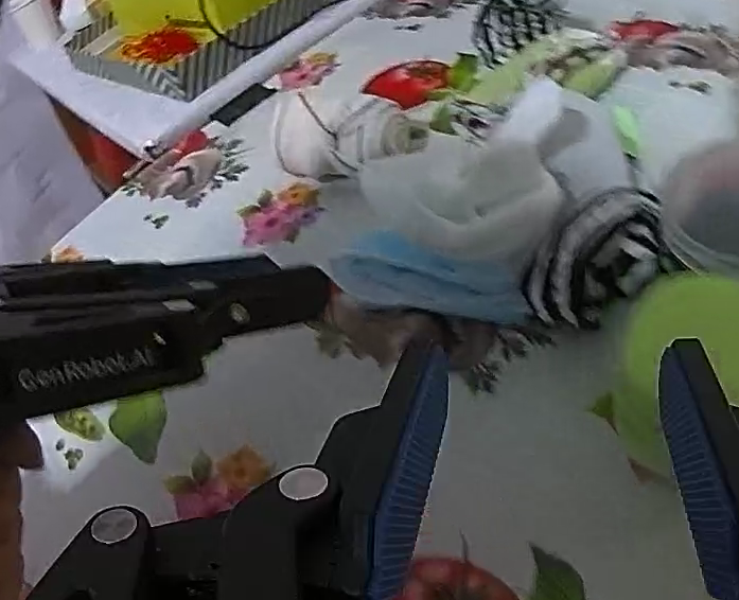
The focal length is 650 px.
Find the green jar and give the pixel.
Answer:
(706,342)

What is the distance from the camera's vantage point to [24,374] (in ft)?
0.418

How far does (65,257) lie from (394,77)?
27.2 cm

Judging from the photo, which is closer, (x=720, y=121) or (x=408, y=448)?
(x=408, y=448)

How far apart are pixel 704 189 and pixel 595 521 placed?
0.407 feet

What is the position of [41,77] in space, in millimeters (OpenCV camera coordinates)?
(-472, -273, 787)

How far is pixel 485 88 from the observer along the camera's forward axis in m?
0.343

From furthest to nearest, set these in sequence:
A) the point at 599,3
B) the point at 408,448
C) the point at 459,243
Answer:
1. the point at 599,3
2. the point at 459,243
3. the point at 408,448

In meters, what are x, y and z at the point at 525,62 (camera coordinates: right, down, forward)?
(0.086, -0.136, 0.347)

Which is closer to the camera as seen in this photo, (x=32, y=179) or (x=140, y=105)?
(x=140, y=105)

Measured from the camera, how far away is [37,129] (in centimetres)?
108.6

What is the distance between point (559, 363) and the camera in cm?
25.2

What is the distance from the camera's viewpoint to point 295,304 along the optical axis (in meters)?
0.209

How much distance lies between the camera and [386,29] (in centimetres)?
50.8

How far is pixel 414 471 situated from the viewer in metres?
0.095

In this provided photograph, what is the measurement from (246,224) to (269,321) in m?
0.196

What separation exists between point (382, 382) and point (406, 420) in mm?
177

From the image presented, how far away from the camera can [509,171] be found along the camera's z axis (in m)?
0.230
